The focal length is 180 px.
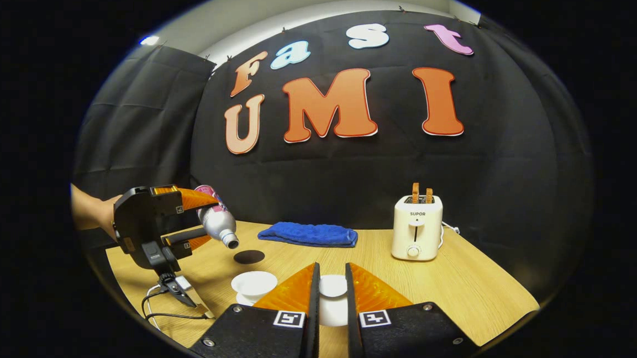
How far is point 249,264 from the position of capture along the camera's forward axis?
1.331ft

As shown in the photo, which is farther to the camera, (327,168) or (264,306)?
(327,168)

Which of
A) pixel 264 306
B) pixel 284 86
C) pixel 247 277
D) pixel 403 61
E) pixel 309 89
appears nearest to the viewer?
pixel 264 306

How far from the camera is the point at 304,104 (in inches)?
26.85

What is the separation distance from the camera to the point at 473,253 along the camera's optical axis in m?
0.29

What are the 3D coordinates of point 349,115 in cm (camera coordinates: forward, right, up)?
(59.4, 11.0, 26.1)

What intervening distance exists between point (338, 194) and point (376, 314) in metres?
0.60

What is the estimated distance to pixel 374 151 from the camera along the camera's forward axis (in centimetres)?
57.7

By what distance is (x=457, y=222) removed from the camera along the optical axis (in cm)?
47.1

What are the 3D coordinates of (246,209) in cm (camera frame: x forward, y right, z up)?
(84.7, -37.4, -17.2)

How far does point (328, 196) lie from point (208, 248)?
51.7 centimetres

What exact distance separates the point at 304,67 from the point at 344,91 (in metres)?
0.30

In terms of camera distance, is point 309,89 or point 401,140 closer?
point 401,140

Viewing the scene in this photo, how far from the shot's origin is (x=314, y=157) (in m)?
0.68

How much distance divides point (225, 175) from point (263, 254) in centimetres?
62.6

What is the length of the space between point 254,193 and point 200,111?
3.249 feet

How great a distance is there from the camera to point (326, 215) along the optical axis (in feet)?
2.27

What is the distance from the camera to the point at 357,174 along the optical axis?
61.8 cm

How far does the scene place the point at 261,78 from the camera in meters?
0.82

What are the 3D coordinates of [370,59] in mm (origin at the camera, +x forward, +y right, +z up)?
(533, 195, 549)

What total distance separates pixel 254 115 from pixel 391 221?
852 mm

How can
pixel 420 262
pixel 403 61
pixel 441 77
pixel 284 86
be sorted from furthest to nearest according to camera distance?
pixel 284 86, pixel 403 61, pixel 441 77, pixel 420 262
